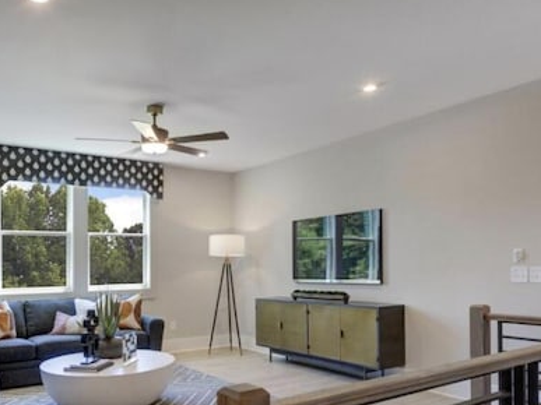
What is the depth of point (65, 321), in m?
5.14
